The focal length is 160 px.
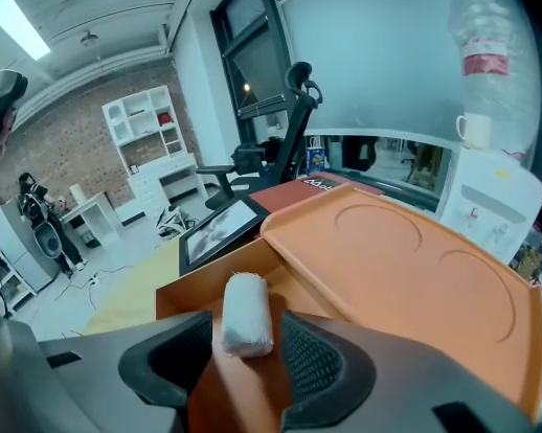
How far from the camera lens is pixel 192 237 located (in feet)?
0.858

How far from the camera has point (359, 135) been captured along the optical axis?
3.479ft

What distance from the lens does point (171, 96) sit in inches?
79.14

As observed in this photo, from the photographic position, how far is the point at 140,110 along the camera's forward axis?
65.47 inches

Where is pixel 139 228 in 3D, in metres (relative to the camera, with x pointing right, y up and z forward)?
(-1.934, -0.137, 1.870)

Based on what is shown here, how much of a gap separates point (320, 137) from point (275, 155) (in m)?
0.636

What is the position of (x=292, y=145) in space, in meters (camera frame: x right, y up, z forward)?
(0.110, 0.349, 0.767)

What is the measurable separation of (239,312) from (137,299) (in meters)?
0.195

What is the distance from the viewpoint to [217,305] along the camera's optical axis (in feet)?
0.506

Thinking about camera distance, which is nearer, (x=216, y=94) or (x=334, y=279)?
(x=334, y=279)

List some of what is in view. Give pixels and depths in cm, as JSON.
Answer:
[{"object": "orange box", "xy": [392, 261], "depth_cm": 10.4}]

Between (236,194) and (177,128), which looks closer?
(236,194)

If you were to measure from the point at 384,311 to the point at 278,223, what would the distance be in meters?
0.113

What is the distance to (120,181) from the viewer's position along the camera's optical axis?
1.827m

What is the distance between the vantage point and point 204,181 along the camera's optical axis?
284.7 centimetres

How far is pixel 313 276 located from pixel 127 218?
3.062 m

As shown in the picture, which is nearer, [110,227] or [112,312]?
[112,312]

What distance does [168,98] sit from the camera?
1.842 meters
